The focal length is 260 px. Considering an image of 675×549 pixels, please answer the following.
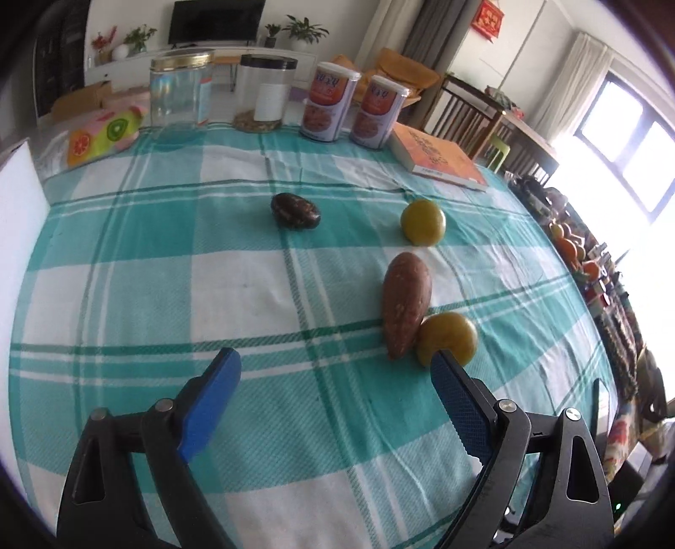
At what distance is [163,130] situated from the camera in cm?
26.3

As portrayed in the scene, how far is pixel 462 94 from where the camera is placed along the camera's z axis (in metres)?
1.621

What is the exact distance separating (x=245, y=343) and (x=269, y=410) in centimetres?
4.7

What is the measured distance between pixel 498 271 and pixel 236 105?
44.2 centimetres

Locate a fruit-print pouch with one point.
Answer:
(104,137)

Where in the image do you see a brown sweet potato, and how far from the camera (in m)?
(404, 304), 0.183 m

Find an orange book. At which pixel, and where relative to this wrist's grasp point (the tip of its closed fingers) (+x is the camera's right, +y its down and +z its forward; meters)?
[438,153], offset (0.197, -0.272, 0.290)

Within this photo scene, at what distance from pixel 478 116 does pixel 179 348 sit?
2.281 meters

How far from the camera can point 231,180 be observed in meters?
0.250

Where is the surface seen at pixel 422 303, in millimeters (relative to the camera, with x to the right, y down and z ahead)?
(65, 18, 185)

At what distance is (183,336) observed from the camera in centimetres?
15.2

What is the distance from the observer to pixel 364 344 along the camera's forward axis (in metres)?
0.190

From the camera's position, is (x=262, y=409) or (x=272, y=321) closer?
(x=262, y=409)

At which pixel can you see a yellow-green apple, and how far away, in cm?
(448, 338), 16.8 cm

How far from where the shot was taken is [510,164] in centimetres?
238.4

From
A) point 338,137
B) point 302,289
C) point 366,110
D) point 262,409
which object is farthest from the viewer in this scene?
point 338,137

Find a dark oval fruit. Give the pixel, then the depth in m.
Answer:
(294,211), 0.215 m

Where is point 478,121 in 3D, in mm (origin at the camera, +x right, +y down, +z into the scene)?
(1145, -1253, 1555)

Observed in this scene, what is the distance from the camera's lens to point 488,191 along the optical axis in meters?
0.470

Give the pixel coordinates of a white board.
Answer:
(17, 229)

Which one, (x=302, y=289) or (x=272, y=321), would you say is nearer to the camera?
(x=272, y=321)

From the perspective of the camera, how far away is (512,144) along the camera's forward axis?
2.279m

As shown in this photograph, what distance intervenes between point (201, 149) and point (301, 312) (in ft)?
0.826
